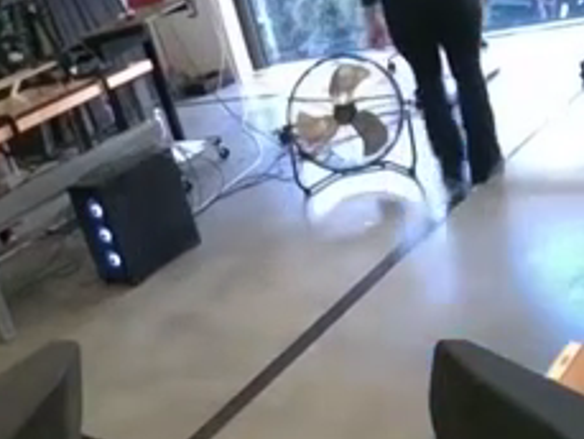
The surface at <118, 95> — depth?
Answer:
407.6 cm
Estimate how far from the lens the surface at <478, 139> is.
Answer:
388.2 cm
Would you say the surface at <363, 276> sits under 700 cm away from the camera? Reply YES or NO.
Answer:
YES
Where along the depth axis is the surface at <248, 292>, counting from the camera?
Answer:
344.3 cm
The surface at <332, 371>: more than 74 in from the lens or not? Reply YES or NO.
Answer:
YES
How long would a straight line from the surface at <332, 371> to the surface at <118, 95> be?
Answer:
201.9 cm
